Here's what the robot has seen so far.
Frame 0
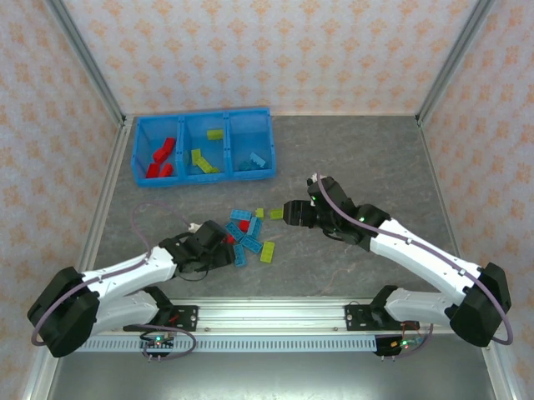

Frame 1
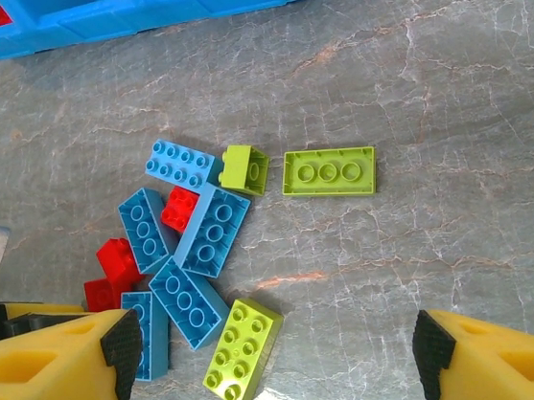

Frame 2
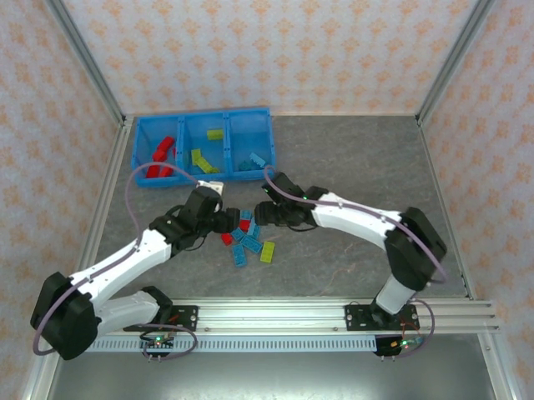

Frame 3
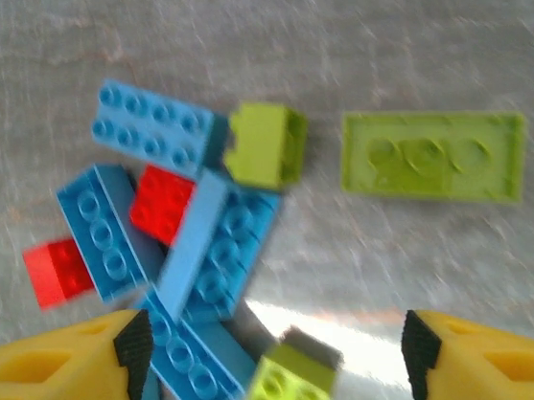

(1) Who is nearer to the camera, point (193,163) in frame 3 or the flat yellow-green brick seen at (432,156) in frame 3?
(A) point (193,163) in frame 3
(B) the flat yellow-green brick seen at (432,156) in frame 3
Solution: (B) the flat yellow-green brick seen at (432,156) in frame 3
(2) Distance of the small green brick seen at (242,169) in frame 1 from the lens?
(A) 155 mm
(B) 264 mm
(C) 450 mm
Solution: (B) 264 mm
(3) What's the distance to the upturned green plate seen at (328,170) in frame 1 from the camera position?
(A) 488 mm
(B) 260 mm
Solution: (B) 260 mm
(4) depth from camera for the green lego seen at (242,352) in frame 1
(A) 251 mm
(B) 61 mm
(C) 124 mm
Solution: (A) 251 mm
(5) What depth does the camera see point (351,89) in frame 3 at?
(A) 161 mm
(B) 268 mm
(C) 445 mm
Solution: (A) 161 mm
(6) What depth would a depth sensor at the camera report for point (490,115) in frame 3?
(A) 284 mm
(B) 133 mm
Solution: (B) 133 mm
